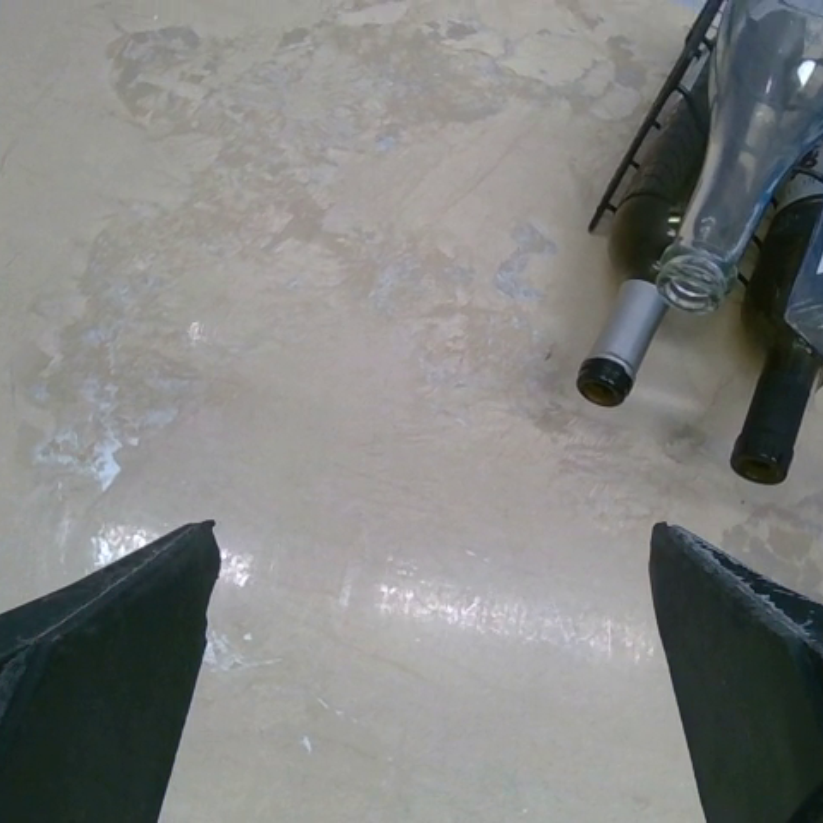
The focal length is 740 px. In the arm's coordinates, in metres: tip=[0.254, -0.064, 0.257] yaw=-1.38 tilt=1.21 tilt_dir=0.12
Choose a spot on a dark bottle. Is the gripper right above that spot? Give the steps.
Dark bottle: pixel (655, 201)
Spot straight below the gripper: (356, 632)
Offset right in the picture ≈ 0.150 m
Offset up in the picture ≈ 0.234 m
Picture right, in the arm's axes = (cos(yaw), sin(yaw)) = (cos(-1.38), sin(-1.38)) = (0.190, -0.982)
Picture up, in the arm's axes = (-sin(yaw), cos(yaw)) = (0.982, 0.190)
Move = offset right · picture right + offset up · picture up = 0.150 · (0.190, -0.982) + 0.234 · (0.982, 0.190) = (0.258, -0.103) m
Goal = tip + move = (0.254, -0.064) + (0.258, -0.103) = (0.512, -0.167) m
Length of the move = √(0.258² + (-0.103)²) = 0.278 m
Lined up (within 0.02 m)? 0.278 ≥ 0.02, so no
